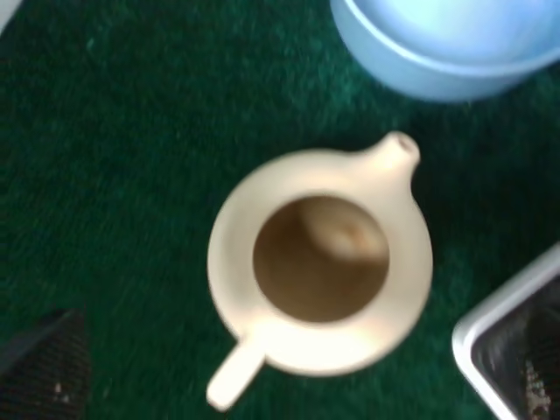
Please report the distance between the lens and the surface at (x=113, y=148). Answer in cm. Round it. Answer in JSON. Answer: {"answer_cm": 26}
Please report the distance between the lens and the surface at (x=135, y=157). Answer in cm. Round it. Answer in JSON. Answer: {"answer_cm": 26}
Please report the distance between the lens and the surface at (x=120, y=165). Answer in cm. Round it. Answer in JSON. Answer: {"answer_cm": 26}
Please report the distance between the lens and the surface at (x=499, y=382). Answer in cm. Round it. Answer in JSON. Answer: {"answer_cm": 22}
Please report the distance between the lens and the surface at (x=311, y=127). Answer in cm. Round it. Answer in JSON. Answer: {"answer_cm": 26}
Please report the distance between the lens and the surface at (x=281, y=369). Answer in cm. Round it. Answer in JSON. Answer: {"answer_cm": 24}
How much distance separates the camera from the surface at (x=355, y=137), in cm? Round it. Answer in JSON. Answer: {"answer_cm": 26}
